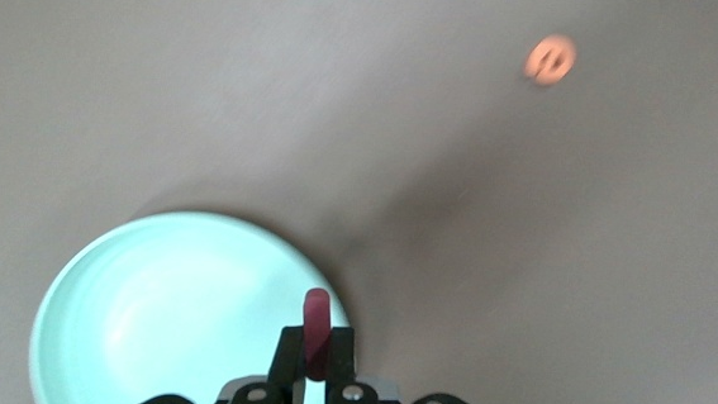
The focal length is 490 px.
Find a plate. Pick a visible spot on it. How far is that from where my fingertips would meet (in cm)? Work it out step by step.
Where the fingertips would meet: at (316, 355), depth ≈ 16.4 cm
Plate: at (175, 304), depth ≈ 31.8 cm
Forward = object depth - fingertip depth = 31.8 - 16.4 = 15.4 cm
Right of the fingertips ≈ -10.2 cm
Down from the fingertips ≈ 2.5 cm
Distance = sqrt(forward^2 + right^2 + down^2) = sqrt(15.4^2 + (-10.2)^2 + 2.5^2) = 18.6 cm
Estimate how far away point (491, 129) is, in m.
0.310
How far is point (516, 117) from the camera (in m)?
0.309
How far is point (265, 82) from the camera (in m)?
0.305
